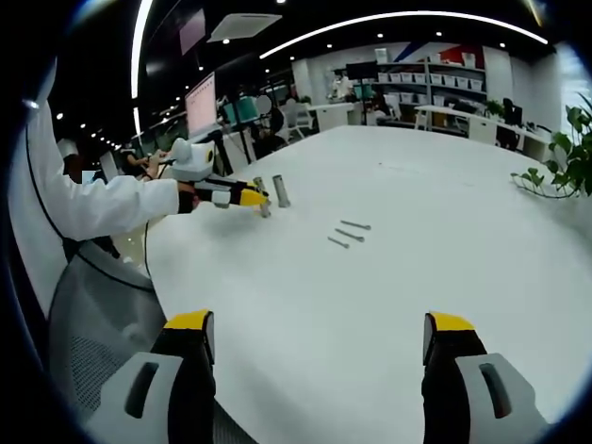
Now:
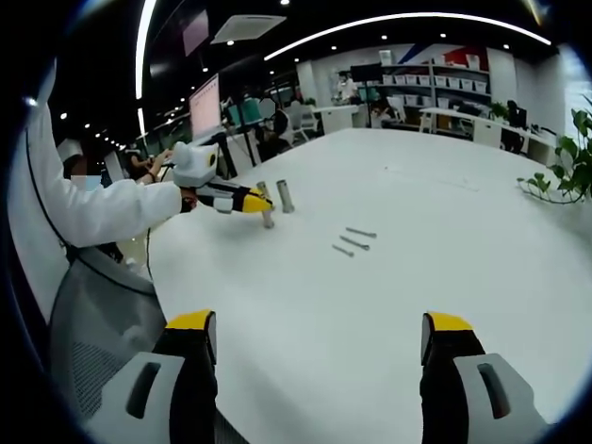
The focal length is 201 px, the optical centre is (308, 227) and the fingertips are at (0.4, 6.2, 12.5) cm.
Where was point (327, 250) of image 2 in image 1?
[323, 244]
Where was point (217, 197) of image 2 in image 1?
[215, 190]
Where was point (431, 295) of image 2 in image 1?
[427, 291]
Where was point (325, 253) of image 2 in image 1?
[321, 247]
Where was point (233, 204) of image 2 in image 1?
[230, 197]
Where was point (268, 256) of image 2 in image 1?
[265, 250]
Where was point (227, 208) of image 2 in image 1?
[225, 202]
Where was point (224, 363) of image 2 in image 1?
[222, 363]
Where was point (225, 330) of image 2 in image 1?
[223, 330]
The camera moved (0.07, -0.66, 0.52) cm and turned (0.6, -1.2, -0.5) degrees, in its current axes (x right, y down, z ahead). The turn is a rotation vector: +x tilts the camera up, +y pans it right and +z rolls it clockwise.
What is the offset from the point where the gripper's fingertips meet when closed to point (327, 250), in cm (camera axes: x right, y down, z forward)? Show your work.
In image 1: (323, 244)
Lens distortion: small
Corrected for the turn = (323, 244) rotated by (-0.6, 1.2, 0.5) degrees = (327, 246)
Shift in y = 246 - 250 = -4 px, too small to triangulate
Depth: about 29.1 cm
Right of the camera = (x - centre x) * depth / focal length = (327 - 308) * 29.1 / 201 = 2.8 cm
Down from the camera = (y - centre y) * depth / focal length = (250 - 227) * 29.1 / 201 = 3.3 cm
From the fingertips = (right, down, depth) - fingertips = (2.8, 3.3, 29.1) - (0.4, 6.2, 12.5) = (2.4, -2.9, 16.6) cm
Would the fingertips close on that exact spot? no
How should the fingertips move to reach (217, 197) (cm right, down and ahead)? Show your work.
In image 1: (215, 190)
Lens distortion: small
Corrected for the turn = (215, 190) rotated by (-0.6, 1.2, 0.5) degrees = (221, 192)
Shift in y = 192 - 197 = -5 px, too small to triangulate
Depth: about 29.7 cm
Right of the camera: about -14.7 cm
Down from the camera: about -4.8 cm
From the fingertips = (right, down, depth) - fingertips = (-14.7, -4.8, 29.7) - (0.4, 6.2, 12.5) = (-15.1, -11.0, 17.2) cm
Would the fingertips close on that exact spot? no
